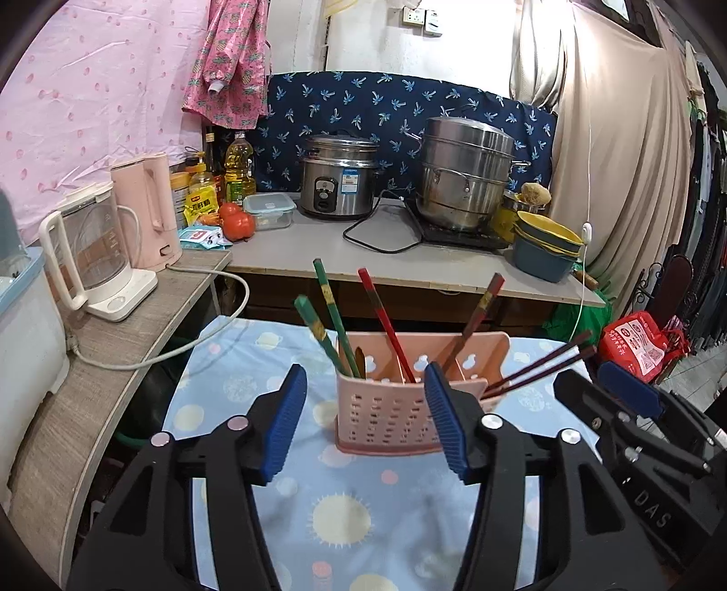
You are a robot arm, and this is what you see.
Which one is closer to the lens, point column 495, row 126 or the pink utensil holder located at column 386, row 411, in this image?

the pink utensil holder located at column 386, row 411

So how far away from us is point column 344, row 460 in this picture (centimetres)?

approx. 29.0 centimeters

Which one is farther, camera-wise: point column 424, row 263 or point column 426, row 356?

point column 424, row 263

